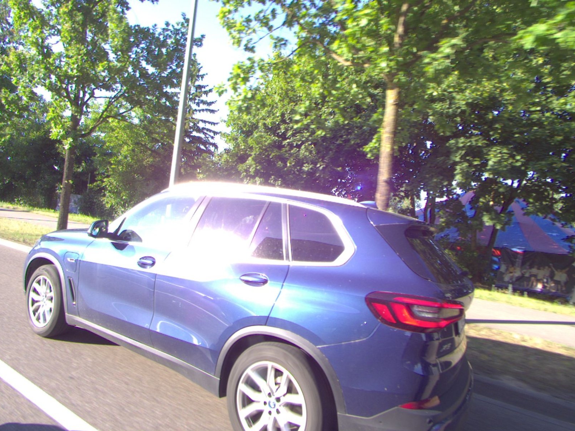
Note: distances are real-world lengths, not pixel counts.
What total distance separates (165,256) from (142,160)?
90.7 ft

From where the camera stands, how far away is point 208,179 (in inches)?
792

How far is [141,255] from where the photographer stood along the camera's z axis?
3034 millimetres

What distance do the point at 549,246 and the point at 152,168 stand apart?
2571 cm

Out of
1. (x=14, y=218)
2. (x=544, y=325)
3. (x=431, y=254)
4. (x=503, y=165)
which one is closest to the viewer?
(x=431, y=254)

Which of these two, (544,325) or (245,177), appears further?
(245,177)

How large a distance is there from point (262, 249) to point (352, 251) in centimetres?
63

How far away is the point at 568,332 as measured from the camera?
21.5 feet

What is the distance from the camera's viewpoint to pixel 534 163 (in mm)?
11208

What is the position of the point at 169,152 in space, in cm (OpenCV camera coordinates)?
(-847, -434, 2537)

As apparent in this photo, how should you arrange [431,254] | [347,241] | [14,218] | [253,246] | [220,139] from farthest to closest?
1. [220,139]
2. [14,218]
3. [253,246]
4. [347,241]
5. [431,254]

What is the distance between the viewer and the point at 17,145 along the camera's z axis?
2866cm

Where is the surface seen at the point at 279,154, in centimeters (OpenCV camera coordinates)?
(-38, -258, 1581)

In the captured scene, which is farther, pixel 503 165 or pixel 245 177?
pixel 245 177

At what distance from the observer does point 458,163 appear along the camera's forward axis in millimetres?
11747

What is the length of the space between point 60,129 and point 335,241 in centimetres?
1172

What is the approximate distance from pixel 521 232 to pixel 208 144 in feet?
71.6

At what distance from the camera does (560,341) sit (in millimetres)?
5949

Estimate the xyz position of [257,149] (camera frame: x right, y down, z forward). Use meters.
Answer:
(-1.47, -3.13, 17.48)

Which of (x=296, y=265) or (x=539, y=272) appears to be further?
(x=539, y=272)

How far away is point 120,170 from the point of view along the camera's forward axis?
27721 mm

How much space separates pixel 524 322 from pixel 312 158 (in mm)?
10624

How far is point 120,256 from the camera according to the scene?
3.22 m
